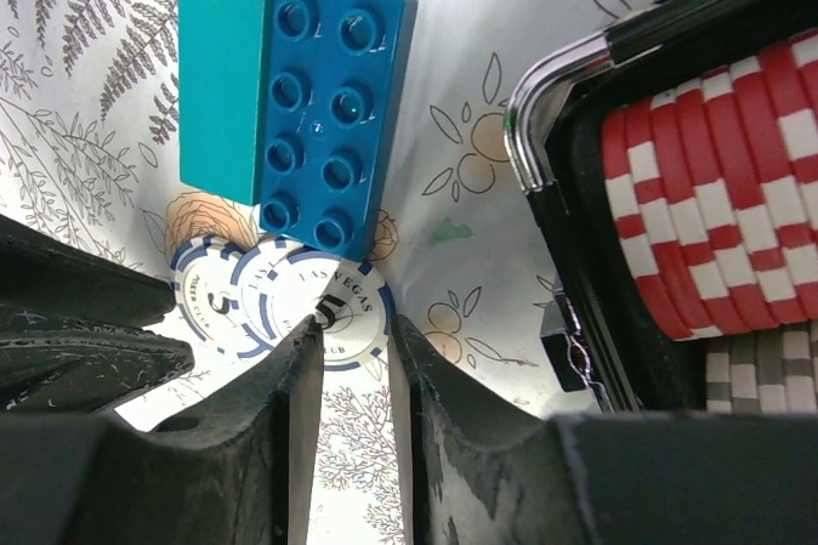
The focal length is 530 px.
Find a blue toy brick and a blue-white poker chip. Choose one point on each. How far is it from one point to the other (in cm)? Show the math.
Blue toy brick: at (340, 35), depth ≈ 11.3 cm
Blue-white poker chip: at (208, 256), depth ≈ 16.5 cm
Gap in the image plane ≈ 6.4 cm
Depth gap = 16.5 − 11.3 = 5.2 cm
Distance = √(gap in the image plane² + depth gap²) = √(6.4² + 5.2²) = 8.2 cm
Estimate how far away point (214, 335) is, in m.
0.178
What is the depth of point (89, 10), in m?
0.155
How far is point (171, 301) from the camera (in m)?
0.185
